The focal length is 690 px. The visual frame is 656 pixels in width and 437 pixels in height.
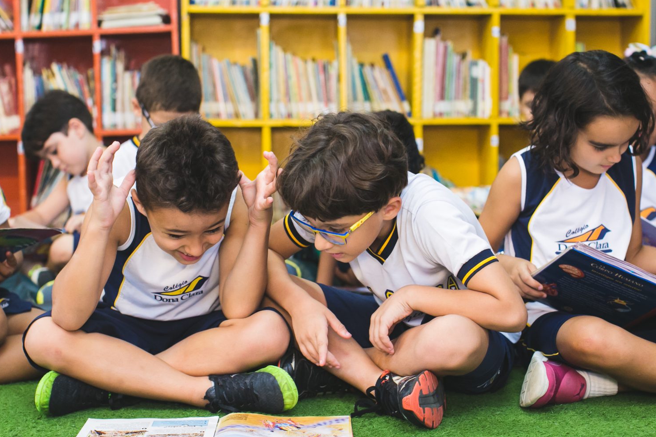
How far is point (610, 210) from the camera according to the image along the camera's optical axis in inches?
65.2

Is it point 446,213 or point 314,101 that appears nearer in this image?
point 446,213

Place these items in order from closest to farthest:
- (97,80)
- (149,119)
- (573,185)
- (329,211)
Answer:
1. (329,211)
2. (573,185)
3. (149,119)
4. (97,80)

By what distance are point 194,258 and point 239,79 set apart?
6.67 ft

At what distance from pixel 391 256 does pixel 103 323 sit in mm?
636

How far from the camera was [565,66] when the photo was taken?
5.38ft

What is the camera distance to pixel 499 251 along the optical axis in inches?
69.7

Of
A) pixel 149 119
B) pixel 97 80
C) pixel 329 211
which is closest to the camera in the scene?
pixel 329 211

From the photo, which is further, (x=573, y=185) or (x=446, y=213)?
(x=573, y=185)

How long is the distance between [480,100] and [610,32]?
2.72 ft

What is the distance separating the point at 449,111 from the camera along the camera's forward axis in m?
3.35

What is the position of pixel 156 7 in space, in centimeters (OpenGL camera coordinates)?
(-79, 98, -322)

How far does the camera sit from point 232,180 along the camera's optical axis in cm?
140

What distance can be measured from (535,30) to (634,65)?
1474 mm

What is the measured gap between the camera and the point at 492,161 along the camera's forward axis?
11.1ft

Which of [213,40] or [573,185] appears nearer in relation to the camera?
[573,185]

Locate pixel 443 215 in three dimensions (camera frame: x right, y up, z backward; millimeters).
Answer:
(227, 7, -1355)

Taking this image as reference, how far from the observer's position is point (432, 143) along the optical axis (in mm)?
3622

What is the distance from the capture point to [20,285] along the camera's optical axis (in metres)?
2.51

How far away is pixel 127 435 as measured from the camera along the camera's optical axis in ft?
4.15

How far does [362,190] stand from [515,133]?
2469 millimetres

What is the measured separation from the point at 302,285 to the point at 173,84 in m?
1.08

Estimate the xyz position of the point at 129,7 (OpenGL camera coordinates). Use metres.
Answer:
(-0.92, 0.98, -3.23)
